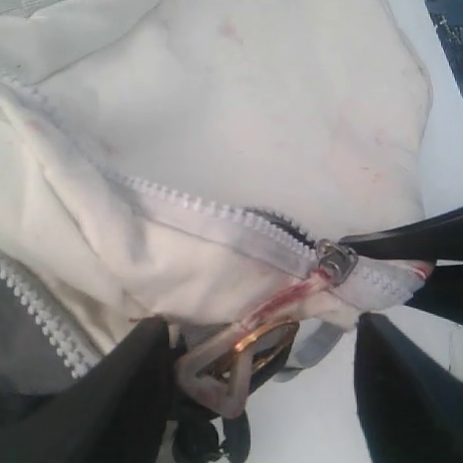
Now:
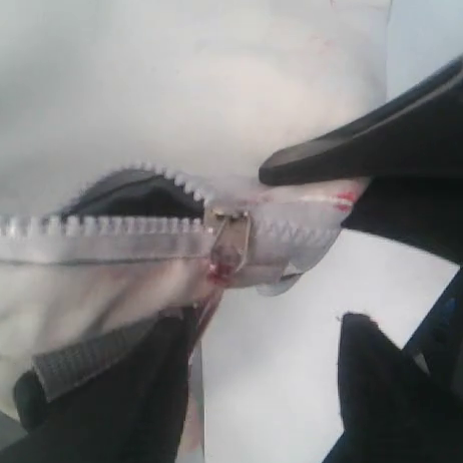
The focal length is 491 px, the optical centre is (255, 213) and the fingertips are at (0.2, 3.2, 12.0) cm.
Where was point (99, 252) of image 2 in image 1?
[255, 248]
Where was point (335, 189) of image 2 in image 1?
[412, 263]
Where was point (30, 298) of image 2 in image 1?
[209, 269]
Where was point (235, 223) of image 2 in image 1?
[341, 256]
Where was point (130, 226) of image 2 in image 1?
[279, 235]
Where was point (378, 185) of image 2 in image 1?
[439, 273]
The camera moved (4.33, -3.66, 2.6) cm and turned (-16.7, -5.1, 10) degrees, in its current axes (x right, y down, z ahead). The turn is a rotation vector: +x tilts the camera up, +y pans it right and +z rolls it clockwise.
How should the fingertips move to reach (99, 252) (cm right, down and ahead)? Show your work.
In image 1: (255, 248)
Lens distortion: small
With the camera's turn undone = (255, 248) rotated by (16.7, 5.1, -10) degrees = (293, 99)
Disparity in x = 293 - 99 = 194 px
Pixels from centre = 293 - 255 = 38 px
Depth = (focal length × move right - pixels from centre × move ahead) / disparity = (491 × 4.33 - 38 × 2.6) / 194 = (2126.03 - 98.8) / 194 = 2027.23 / 194 = 10.4 cm
Right of the camera = (x - centre x) × depth / focal length = (99 - 255) × 10.4 / 491 = -3.3 cm
Down from the camera = (y - centre y) × depth / focal length = (252 - 213) × 10.4 / 491 = 0.8 cm
From the fingertips = (right, down, depth) - fingertips = (-3.3, 0.8, 10.4) - (0.2, 3.2, 12.0) = (-3.5, -2.4, -1.6) cm
Between the fingers? no
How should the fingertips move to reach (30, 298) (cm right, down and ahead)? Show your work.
In image 1: (209, 269)
Lens distortion: small
With the camera's turn undone = (209, 269) rotated by (16.7, 5.1, -10) degrees = (251, 129)
Disparity in x = 251 - 30 = 221 px
Pixels from centre = 251 - 255 = -4 px
Depth = (focal length × move right - pixels from centre × move ahead) / disparity = (491 × 4.33 - (-4) × 2.6) / 221 = (2126.03 - (-10.4)) / 221 = 2136.43 / 221 = 9.7 cm
Right of the camera = (x - centre x) × depth / focal length = (30 - 255) × 9.7 / 491 = -4.4 cm
Down from the camera = (y - centre y) × depth / focal length = (298 - 213) × 9.7 / 491 = 1.7 cm
From the fingertips = (right, down, depth) - fingertips = (-4.4, 1.7, 9.7) - (0.2, 3.2, 12.0) = (-4.6, -1.5, -2.3) cm
Between the fingers? no
